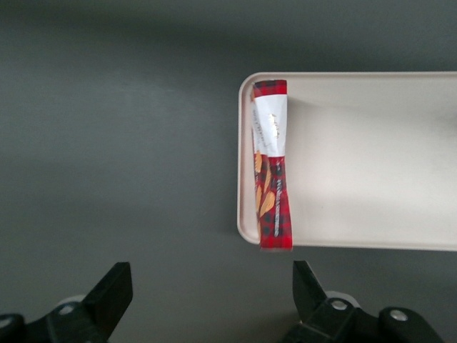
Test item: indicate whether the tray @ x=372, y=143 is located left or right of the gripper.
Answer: right
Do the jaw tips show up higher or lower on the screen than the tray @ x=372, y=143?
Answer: lower
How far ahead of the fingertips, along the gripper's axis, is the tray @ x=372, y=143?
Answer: 10.5 in
